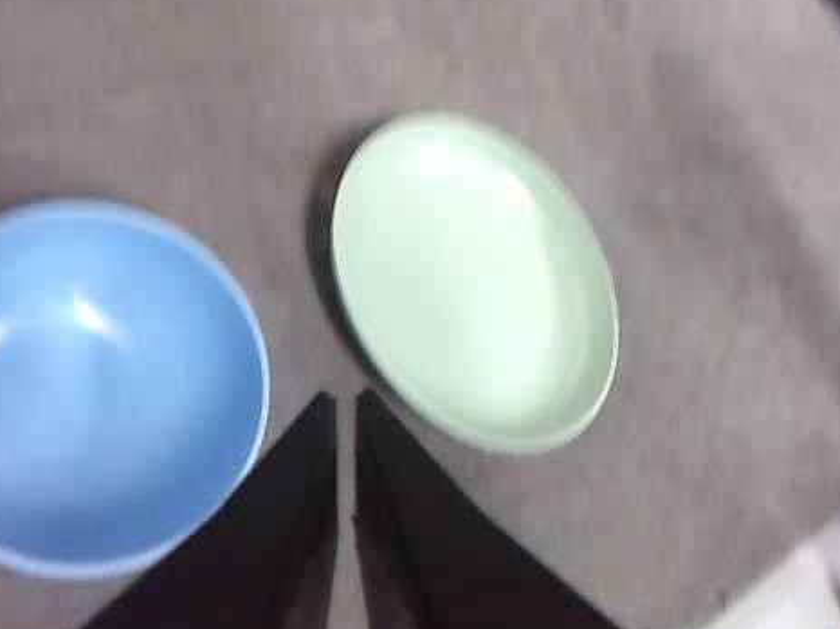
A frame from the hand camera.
Operator: distance camera the bowl near 74,379
I need it in inches. Leave out the unit.
Robot: 13.7
Operator: How far should I advance the hand so its fingertips are level with the green plate near 471,267, in inches? Leave out the unit.
Robot: 13.2
Operator: How far left or right of the fingertips is the green plate near 471,267, in inches? Leave out the unit. Positive means right.
Robot: +2.8
Operator: Check: the bowl near 74,379 lies to the left of the end effector? True or false?
Robot: True.
